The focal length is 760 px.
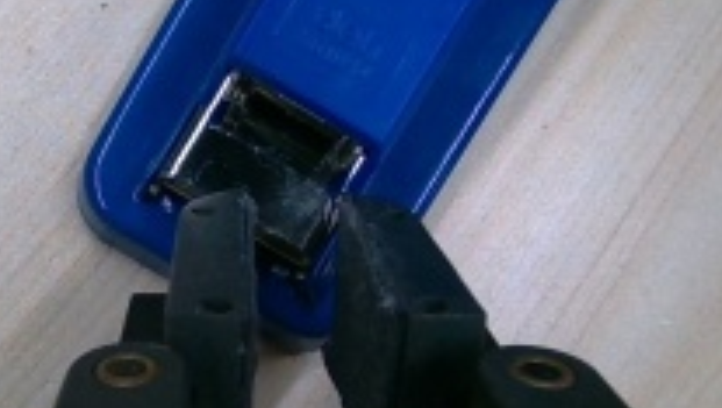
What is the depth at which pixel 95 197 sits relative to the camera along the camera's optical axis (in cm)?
11.4

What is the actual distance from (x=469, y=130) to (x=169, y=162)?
2.00 inches

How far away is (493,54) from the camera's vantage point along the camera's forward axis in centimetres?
13.6

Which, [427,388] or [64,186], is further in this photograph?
[64,186]

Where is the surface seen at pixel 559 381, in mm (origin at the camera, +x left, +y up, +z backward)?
(-19, -17, -75)

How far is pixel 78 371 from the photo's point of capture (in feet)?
0.225

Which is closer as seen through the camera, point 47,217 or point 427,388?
point 427,388

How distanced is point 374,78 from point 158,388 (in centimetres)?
7.0

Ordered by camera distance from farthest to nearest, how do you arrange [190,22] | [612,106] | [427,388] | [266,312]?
[612,106]
[190,22]
[266,312]
[427,388]

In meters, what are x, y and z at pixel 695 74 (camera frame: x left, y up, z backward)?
(-0.060, 0.023, -0.150)

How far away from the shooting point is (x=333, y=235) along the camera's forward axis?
10.6 centimetres

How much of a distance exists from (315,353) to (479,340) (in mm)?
42

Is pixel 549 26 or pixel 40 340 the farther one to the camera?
pixel 549 26

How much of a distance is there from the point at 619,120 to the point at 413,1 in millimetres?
45

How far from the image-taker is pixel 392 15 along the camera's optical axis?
0.126 m

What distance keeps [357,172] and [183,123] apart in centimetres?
2.9

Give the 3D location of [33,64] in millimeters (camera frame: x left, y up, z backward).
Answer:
(54, 23, -119)

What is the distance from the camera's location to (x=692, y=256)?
0.142m

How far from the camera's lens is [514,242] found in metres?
0.134

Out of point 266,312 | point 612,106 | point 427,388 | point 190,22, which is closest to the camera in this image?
point 427,388

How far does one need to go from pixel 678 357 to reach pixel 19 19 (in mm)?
125

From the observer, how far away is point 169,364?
0.071 meters

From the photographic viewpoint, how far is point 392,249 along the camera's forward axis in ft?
0.296
